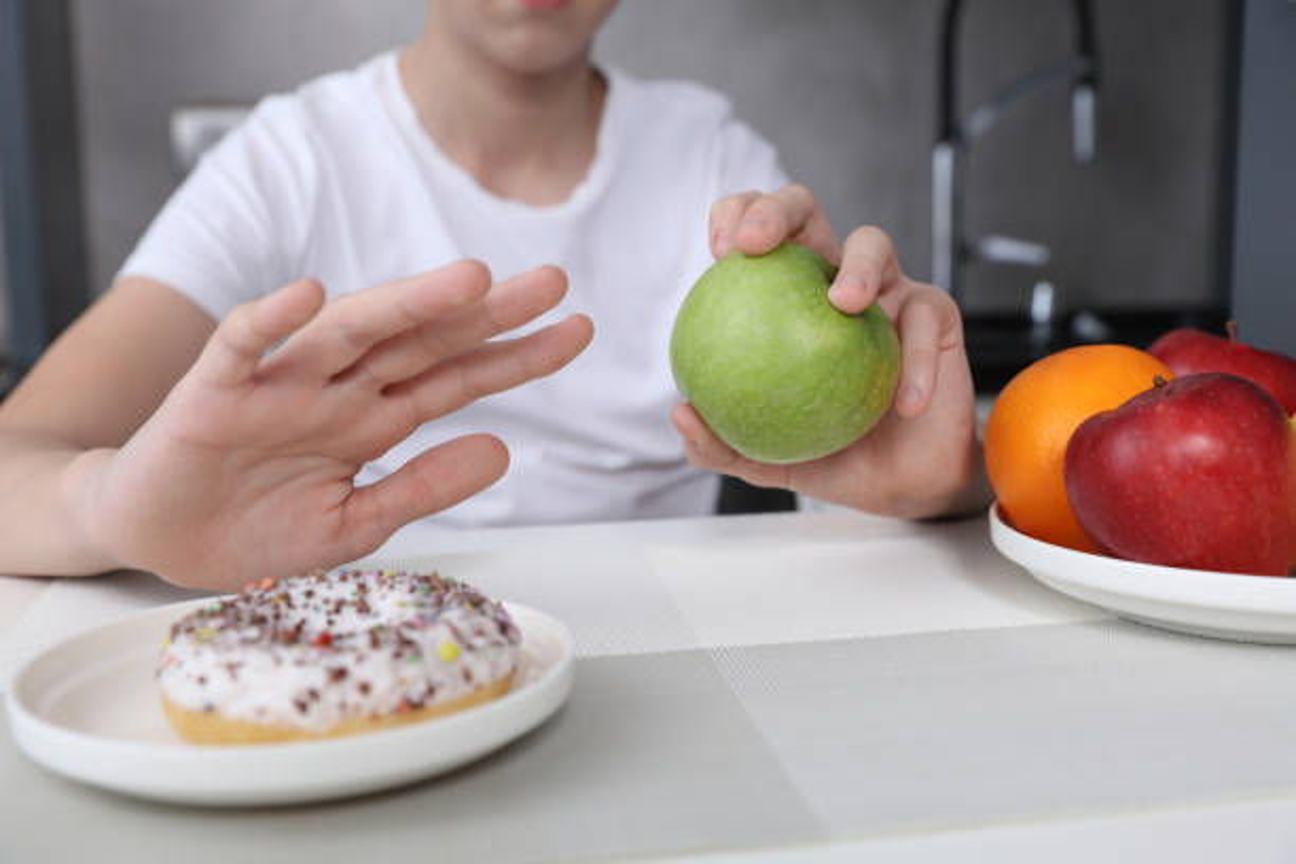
Query: am i right that the green apple at (x=782, y=356) is further from camera than the glazed donut
Return a boolean.
Result: True
Query: I'm trying to tell which is farther from the camera, the spot at pixel (x=168, y=303) or the spot at pixel (x=490, y=314). Answer in a sentence.
Result: The spot at pixel (x=168, y=303), it's more distant.
Query: Check: the orange fruit nearer than 35 centimeters to camera? Return a boolean.
Result: False
Query: How far back from the lens is the spot at pixel (x=1117, y=524)? Tell me briefly.
Result: Maybe 57.1 centimeters.
Query: Tell me if the spot at pixel (x=403, y=407) is nearer to the camera than 30 centimeters. Return a boolean.
Result: False
